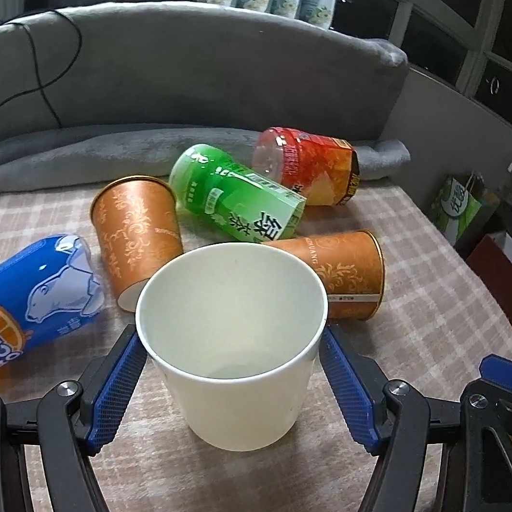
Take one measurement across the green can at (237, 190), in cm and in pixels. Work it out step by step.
True span ≈ 5.7 cm
Opposite edges: (218, 226), (250, 169)
Apparent span = sqrt((250 - 218)^2 + (226 - 169)^2) = 65 px
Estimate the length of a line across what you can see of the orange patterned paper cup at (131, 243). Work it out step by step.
True span ≈ 5.7 cm
Opposite edges: (101, 252), (179, 230)
Apparent span = sqrt((179 - 101)^2 + (252 - 230)^2) = 81 px
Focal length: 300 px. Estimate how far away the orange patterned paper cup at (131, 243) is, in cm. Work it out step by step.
Depth = focal length * true span / apparent span = 300 * 5.7 / 81 = 21.1 cm
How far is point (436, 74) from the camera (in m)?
1.140
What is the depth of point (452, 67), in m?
1.109
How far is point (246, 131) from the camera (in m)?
0.334
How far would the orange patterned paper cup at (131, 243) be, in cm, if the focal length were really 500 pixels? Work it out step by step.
Depth = focal length * true span / apparent span = 500 * 5.7 / 81 = 35.2 cm
